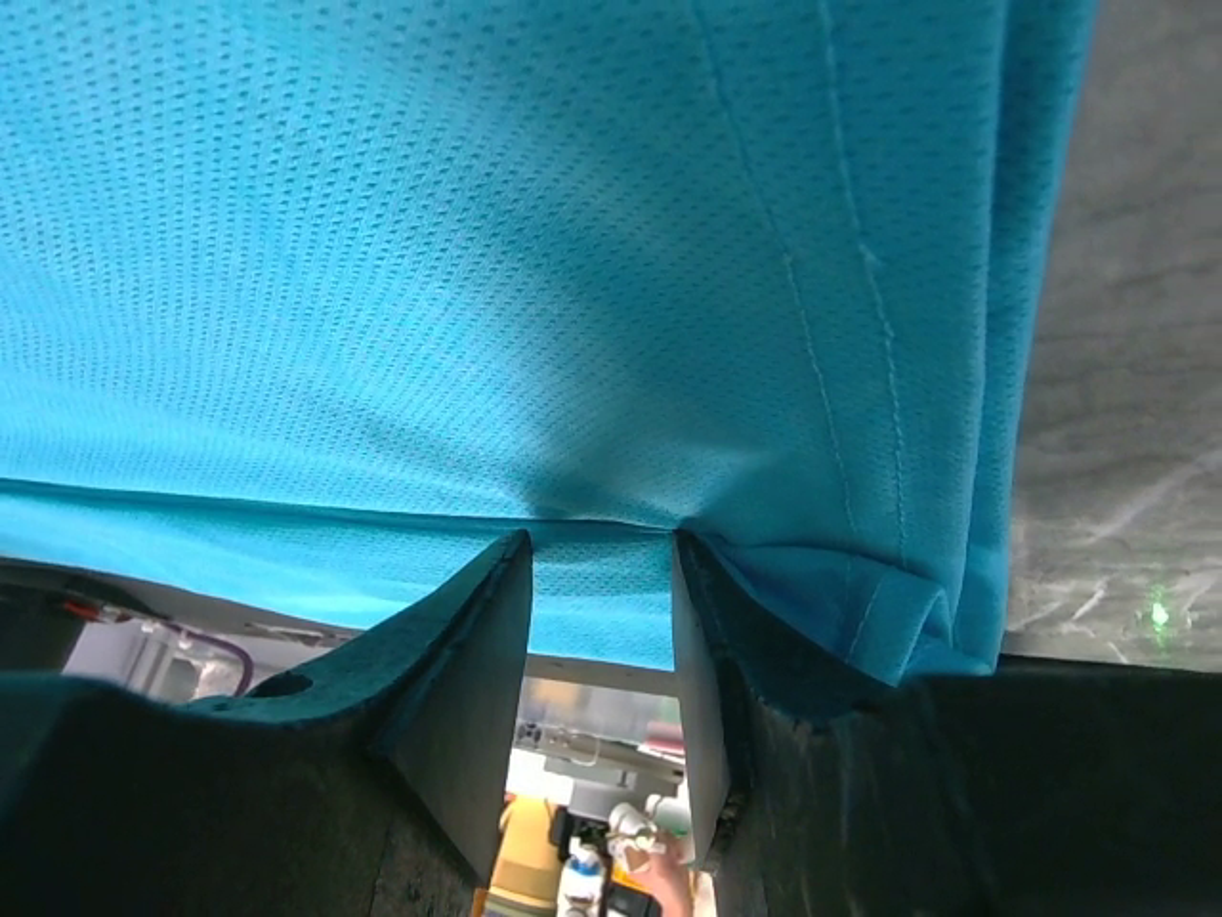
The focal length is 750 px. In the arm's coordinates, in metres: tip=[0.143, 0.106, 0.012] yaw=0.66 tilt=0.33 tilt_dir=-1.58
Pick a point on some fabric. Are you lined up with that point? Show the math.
Fabric: pixel (379, 285)
Where the gripper would land: (600, 542)
Gap right in the image ~ -0.026 m
Gap up in the image ~ 0.069 m
Image right, in the arm's axes = (cos(yaw), sin(yaw)) = (cos(0.66), sin(0.66)) = (0.790, 0.613)
Image up, in the arm's axes = (-sin(yaw), cos(yaw)) = (-0.613, 0.790)
Move = gap right * image right + gap up * image up = -0.026 * (0.790, 0.613) + 0.069 * (-0.613, 0.790) = (-0.063, 0.039) m
Target = tip + move = (0.143, 0.106) + (-0.063, 0.039) = (0.080, 0.145) m
Length of the move = sqrt((-0.063)**2 + 0.039**2) = 0.074 m
Lined up (within 0.02 m)? 0.074 >= 0.02, so no
